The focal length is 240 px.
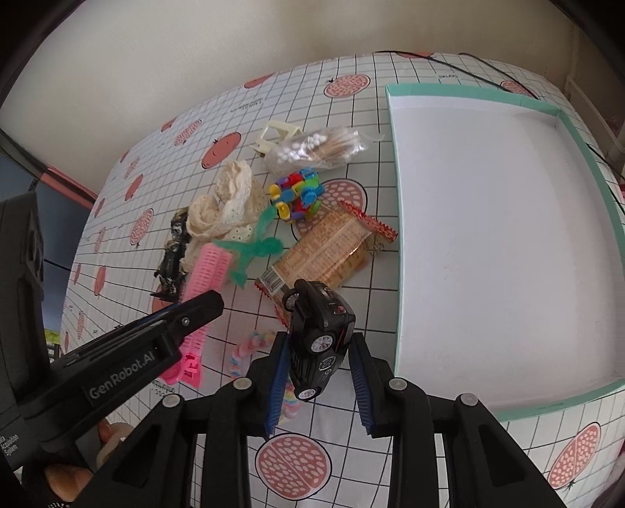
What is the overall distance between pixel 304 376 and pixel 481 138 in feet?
0.817

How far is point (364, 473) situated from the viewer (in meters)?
0.126

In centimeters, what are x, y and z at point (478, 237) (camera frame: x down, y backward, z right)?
(-2.8, -14.5, 11.8)

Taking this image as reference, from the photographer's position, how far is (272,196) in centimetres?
18.1

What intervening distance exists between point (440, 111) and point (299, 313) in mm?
247

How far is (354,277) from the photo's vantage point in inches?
6.78

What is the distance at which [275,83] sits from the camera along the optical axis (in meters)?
0.311

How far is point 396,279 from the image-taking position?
16.2cm

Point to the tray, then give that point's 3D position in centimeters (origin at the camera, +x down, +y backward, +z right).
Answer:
[501, 247], at (-2.0, -13.7, 13.5)

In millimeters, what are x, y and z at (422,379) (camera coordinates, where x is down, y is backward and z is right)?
(67, -134, 68)

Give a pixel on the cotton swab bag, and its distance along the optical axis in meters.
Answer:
[316,150], 0.167 meters

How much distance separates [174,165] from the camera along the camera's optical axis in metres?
0.333

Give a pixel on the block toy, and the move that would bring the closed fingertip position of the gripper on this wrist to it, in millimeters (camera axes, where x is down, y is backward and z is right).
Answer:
(297, 193), offset (-98, -42, -16)

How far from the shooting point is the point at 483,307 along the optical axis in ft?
0.434

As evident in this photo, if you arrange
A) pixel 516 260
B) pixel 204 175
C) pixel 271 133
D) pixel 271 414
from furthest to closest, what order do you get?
pixel 204 175, pixel 271 133, pixel 516 260, pixel 271 414

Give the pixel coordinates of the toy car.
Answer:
[320, 332]

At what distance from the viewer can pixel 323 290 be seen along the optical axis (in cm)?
10.8

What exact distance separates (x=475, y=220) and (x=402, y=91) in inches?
6.16

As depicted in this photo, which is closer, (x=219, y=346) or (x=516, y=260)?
(x=516, y=260)

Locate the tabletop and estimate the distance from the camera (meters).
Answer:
[352, 93], 0.239 meters

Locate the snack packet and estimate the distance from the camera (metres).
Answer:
(324, 250), 0.159 metres

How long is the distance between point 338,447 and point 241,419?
0.115 metres

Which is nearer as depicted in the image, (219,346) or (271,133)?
(219,346)
